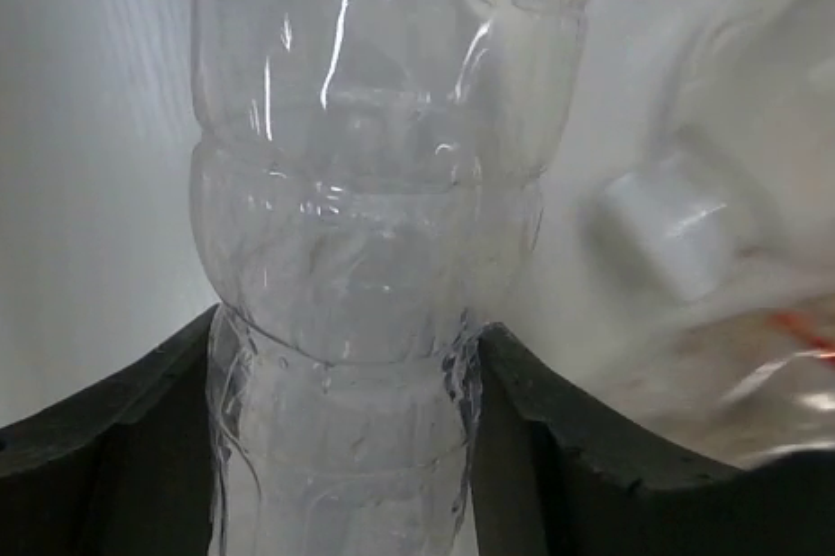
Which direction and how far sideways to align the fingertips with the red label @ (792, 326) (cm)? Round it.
right 13
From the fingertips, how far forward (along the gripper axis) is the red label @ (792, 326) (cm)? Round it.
3
